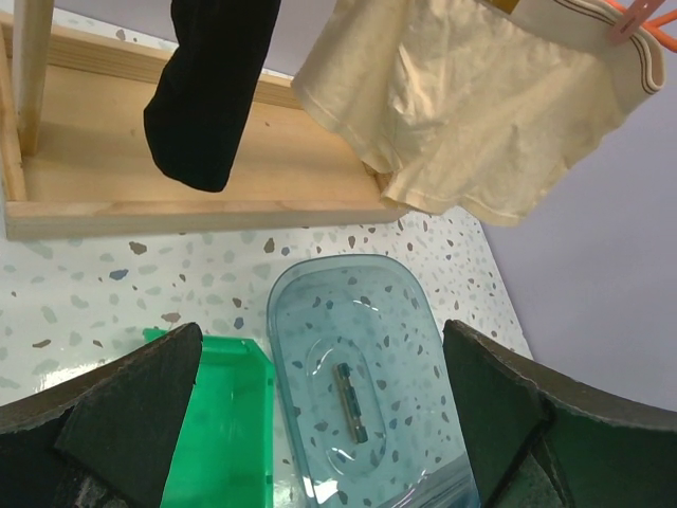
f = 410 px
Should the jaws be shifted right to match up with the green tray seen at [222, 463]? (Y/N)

N

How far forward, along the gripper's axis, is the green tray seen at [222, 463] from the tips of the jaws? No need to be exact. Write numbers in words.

five centimetres

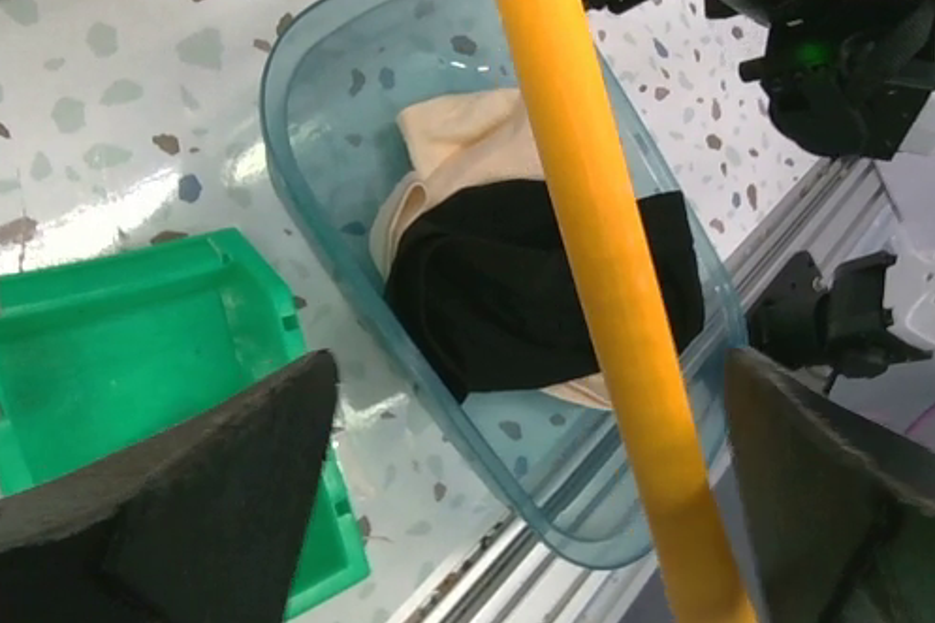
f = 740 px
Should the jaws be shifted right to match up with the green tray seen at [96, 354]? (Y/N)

N

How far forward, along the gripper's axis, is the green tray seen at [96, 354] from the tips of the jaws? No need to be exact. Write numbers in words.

eleven centimetres

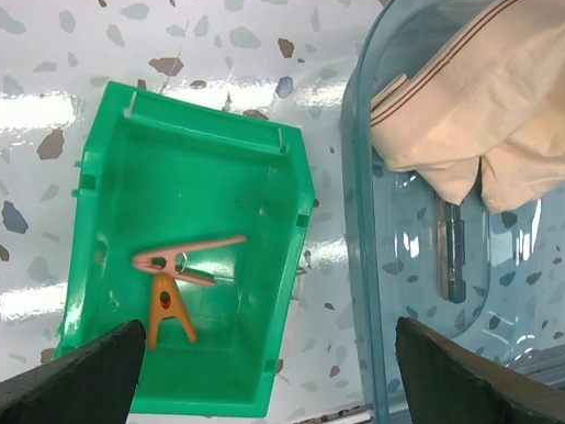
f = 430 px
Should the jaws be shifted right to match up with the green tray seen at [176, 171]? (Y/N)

N

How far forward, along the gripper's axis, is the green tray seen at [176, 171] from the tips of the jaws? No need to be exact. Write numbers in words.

sixteen centimetres

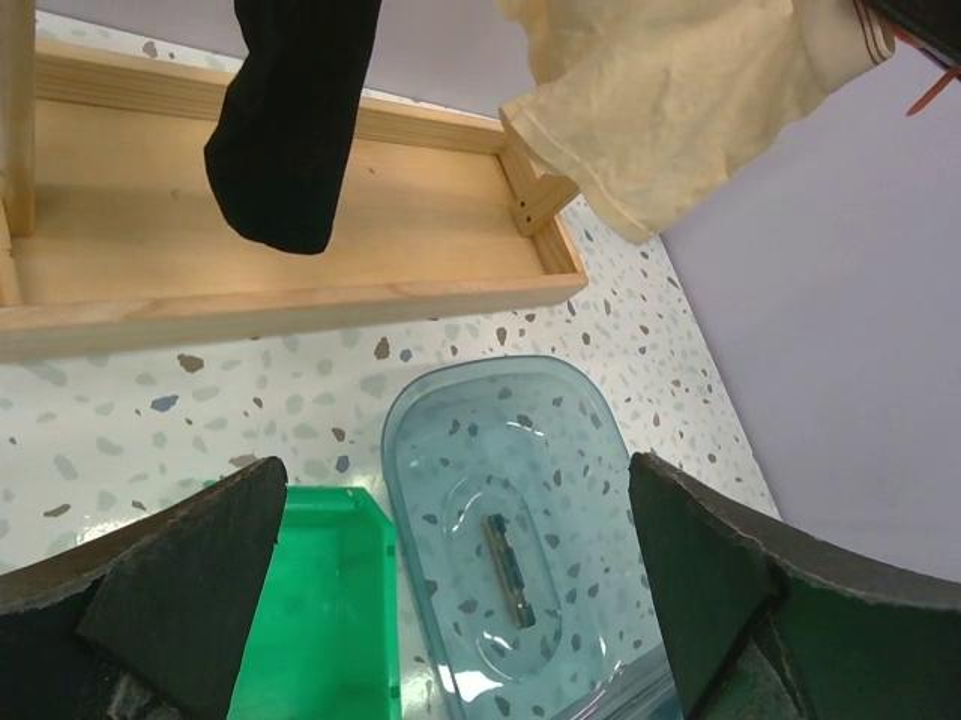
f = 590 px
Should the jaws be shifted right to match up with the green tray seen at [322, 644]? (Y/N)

N

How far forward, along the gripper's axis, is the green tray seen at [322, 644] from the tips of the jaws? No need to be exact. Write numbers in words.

five centimetres

